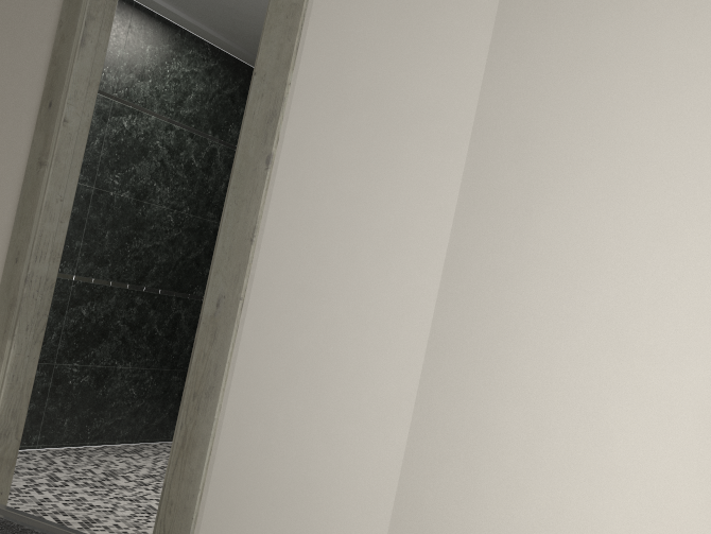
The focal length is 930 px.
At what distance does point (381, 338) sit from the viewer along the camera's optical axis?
3241 millimetres

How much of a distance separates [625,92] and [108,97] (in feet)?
13.1

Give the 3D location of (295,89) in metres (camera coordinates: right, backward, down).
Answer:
(-0.21, -3.56, -0.65)

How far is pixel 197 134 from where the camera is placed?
22.2 ft

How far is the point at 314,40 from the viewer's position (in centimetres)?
355

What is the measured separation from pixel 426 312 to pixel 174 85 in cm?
386

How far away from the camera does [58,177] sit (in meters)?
4.45

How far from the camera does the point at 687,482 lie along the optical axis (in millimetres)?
2496

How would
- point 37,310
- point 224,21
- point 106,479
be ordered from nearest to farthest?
point 37,310
point 106,479
point 224,21

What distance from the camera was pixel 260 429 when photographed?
3.43m

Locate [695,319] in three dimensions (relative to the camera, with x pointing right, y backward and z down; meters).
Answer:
(0.98, -2.56, 0.15)

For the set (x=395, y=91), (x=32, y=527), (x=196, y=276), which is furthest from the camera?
(x=196, y=276)

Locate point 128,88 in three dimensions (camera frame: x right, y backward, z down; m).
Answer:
(-1.37, -6.19, -1.10)

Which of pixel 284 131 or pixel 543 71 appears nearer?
pixel 543 71

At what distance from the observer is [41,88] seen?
457 centimetres

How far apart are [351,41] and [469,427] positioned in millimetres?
1466

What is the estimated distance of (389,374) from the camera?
3207 millimetres

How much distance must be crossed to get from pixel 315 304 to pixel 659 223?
1.29 metres

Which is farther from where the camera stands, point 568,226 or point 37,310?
point 37,310

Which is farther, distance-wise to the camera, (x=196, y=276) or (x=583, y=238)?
(x=196, y=276)

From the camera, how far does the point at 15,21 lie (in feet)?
15.7

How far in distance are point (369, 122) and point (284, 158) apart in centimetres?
36

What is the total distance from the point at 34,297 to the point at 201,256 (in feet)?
8.47
